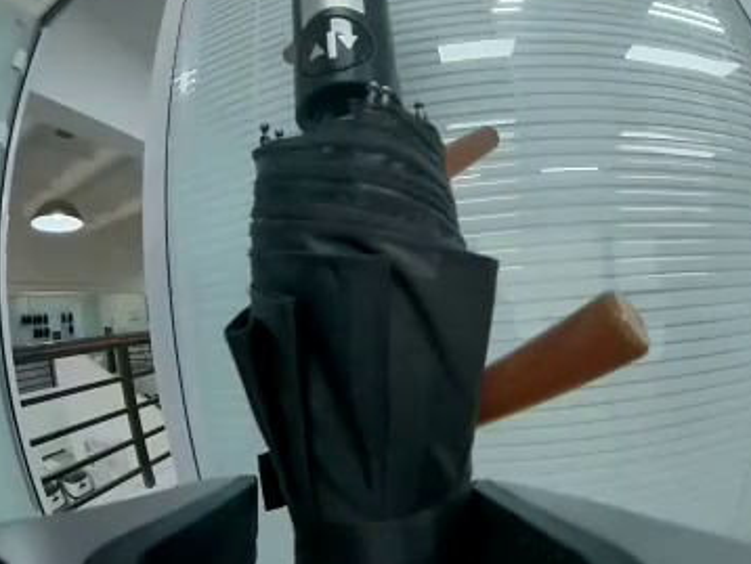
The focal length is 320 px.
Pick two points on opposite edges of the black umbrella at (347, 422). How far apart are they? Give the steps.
Physical span ~ 5.9 cm
Edges: (256, 415), (472, 432)
Span in the image = sqrt((472 - 256)**2 + (432 - 415)**2) = 217 px
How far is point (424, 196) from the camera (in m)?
0.079
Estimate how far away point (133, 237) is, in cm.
403.6
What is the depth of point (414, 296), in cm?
7.1
